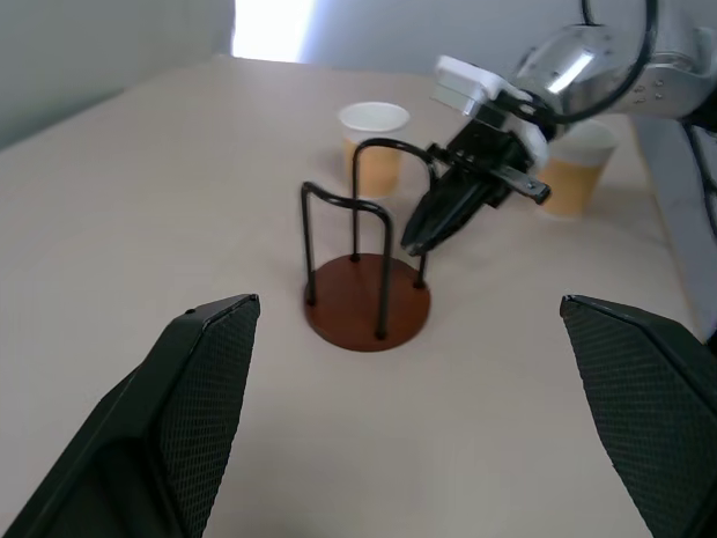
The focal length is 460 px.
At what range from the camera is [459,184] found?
1.059ft

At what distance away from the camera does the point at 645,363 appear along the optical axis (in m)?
0.074

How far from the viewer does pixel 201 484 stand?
71 millimetres

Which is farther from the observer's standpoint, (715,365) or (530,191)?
(530,191)

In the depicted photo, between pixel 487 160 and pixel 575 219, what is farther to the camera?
pixel 575 219

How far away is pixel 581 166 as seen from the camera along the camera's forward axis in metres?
0.412

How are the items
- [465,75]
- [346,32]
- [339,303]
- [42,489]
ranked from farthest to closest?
1. [346,32]
2. [339,303]
3. [465,75]
4. [42,489]

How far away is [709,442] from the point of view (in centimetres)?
6.1

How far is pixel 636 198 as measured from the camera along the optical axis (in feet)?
1.551

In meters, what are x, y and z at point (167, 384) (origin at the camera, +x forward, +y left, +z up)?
(0.064, 0.027, -0.016)

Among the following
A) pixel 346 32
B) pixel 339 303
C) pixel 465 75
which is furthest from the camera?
pixel 346 32

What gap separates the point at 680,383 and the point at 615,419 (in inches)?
0.78

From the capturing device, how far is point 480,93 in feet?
0.880

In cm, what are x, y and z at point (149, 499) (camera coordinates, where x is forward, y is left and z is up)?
(6.2, 2.9, -3.2)

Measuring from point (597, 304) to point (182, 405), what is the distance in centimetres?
8.0

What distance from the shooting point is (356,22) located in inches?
34.51

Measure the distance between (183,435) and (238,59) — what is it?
0.957 meters

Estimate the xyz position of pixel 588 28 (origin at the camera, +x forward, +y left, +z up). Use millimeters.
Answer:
(324, -166, 174)

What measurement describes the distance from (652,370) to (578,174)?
1.291 ft

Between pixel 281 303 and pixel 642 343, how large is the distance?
1.017 ft

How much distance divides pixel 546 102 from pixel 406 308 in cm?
17.9

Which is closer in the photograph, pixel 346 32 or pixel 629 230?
pixel 629 230

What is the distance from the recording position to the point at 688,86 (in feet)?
1.079
